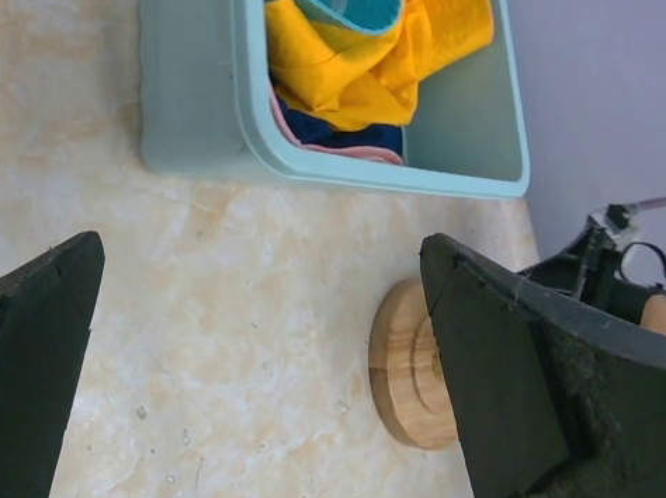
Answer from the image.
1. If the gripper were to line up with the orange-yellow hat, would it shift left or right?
right
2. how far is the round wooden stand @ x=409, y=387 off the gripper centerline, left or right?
128 millimeters right
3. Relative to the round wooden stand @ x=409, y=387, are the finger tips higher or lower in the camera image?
higher
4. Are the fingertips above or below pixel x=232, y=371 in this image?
above
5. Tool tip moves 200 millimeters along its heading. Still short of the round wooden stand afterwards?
nope
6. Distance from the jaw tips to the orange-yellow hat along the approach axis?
215 millimeters
